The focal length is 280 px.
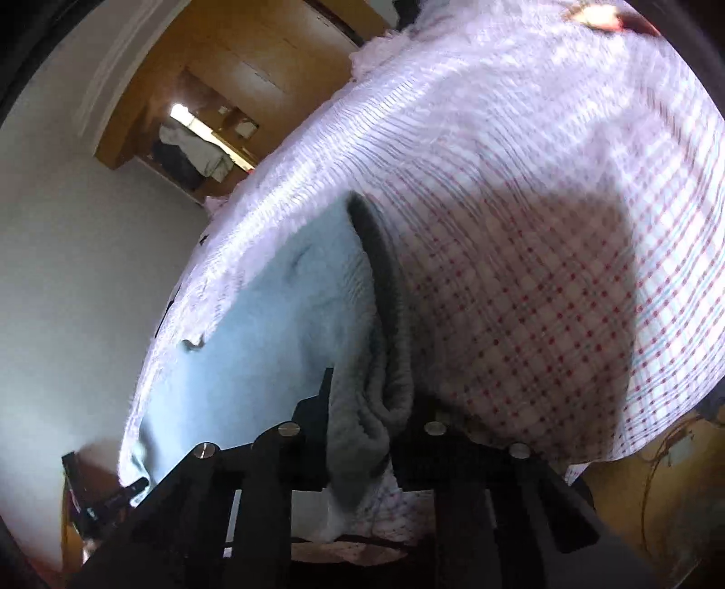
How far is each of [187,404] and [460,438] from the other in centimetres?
26.7

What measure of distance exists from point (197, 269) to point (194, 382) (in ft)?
1.848

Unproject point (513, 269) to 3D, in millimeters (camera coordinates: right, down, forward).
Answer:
(53, -13, 88)

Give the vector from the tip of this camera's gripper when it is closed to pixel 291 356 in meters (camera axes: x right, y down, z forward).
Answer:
(-0.038, -0.009, 0.012)

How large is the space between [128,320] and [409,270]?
2421 millimetres

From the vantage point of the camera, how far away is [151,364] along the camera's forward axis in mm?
561

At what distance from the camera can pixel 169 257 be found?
2.315 meters

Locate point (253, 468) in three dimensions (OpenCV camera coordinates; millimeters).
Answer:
(-27, 41, 58)

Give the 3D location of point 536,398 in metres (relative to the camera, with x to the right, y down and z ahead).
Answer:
(0.054, 0.029, 0.071)

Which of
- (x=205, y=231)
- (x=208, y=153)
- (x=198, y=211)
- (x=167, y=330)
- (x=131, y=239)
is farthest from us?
(x=198, y=211)

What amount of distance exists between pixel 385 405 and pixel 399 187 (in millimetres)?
123

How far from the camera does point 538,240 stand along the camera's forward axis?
0.084m

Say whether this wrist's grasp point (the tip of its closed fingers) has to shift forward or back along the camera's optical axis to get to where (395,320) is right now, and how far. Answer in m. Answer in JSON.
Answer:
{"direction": "back", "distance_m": 0.028}

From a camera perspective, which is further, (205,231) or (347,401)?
(205,231)

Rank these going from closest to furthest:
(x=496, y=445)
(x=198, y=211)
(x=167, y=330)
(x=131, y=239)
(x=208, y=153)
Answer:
1. (x=496, y=445)
2. (x=167, y=330)
3. (x=131, y=239)
4. (x=208, y=153)
5. (x=198, y=211)

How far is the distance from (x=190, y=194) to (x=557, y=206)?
3999 millimetres

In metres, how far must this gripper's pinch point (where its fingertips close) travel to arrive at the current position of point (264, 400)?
0.064

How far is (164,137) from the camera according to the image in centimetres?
213.3

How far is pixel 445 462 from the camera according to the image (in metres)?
0.062

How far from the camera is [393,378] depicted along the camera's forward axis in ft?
0.296

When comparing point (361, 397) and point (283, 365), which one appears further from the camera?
point (283, 365)

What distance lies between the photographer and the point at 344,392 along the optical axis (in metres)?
0.080

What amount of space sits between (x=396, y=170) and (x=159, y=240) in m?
3.075

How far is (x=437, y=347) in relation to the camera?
0.099 meters

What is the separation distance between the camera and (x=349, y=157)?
25.6 centimetres

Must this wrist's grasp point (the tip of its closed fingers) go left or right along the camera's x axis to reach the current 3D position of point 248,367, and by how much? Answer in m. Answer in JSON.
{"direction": "left", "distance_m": 0.076}

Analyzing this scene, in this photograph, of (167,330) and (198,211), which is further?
(198,211)
